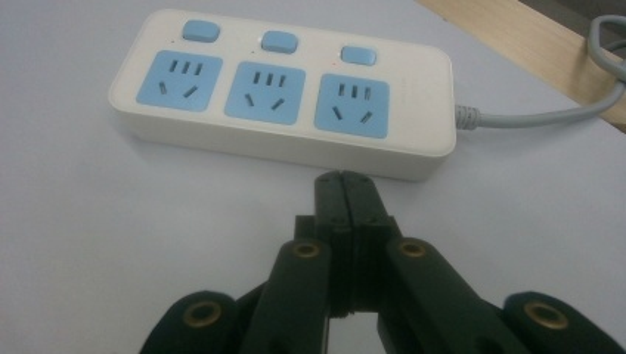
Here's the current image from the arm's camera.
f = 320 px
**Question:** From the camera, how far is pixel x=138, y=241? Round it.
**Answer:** 15 cm

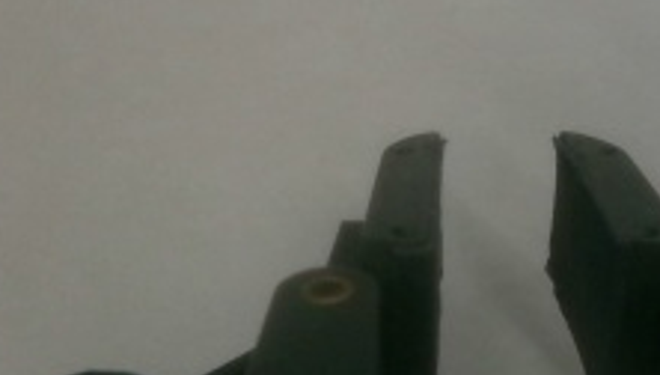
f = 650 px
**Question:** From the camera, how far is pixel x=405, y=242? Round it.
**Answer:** 7 cm

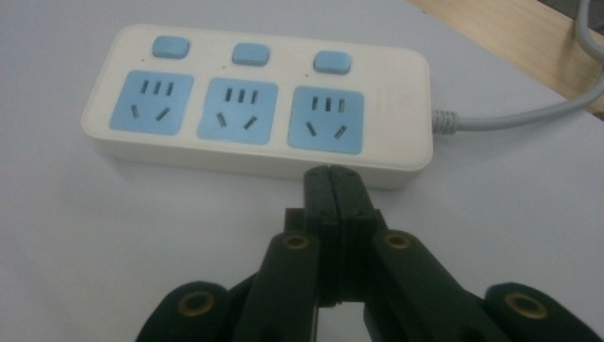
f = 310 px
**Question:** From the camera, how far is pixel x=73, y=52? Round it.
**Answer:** 20 cm

